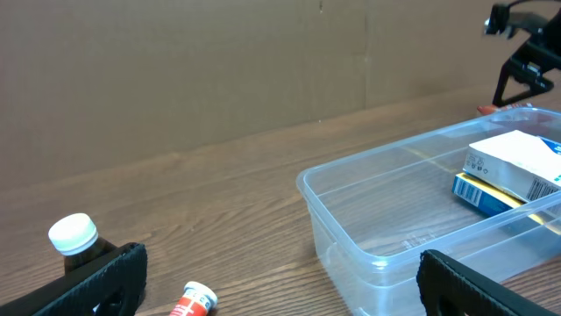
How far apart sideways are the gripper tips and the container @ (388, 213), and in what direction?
right 13.3 cm
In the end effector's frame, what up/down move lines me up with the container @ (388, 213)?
down 14.5 cm
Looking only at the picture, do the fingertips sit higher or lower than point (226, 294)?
higher
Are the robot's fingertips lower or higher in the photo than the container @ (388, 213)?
lower
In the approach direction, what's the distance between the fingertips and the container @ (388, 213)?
21.9 cm
